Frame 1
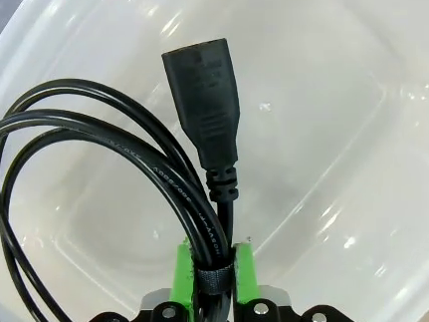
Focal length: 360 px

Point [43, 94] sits 13.4 centimetres from the camera.
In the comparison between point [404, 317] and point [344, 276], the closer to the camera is point [404, 317].
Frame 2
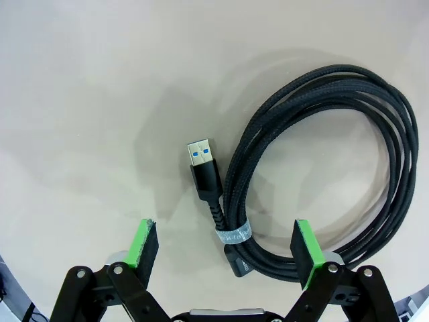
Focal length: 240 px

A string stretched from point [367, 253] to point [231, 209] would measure 12.0 centimetres.
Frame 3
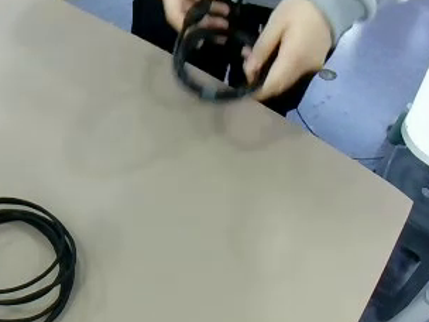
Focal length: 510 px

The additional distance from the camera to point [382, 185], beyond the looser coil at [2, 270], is 15.8 centimetres.
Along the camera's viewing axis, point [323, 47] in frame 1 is 22.2 centimetres out.
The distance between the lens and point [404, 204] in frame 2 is 14.2 centimetres.
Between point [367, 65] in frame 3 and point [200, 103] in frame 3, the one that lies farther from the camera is point [367, 65] in frame 3.
